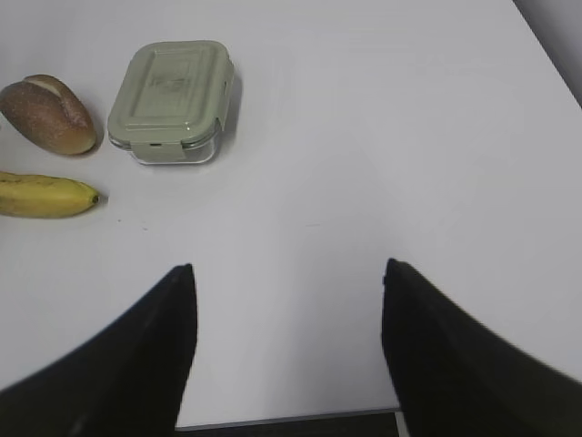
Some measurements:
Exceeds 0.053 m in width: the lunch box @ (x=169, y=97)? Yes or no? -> Yes.
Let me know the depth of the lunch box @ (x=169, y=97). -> About 41.8 cm.
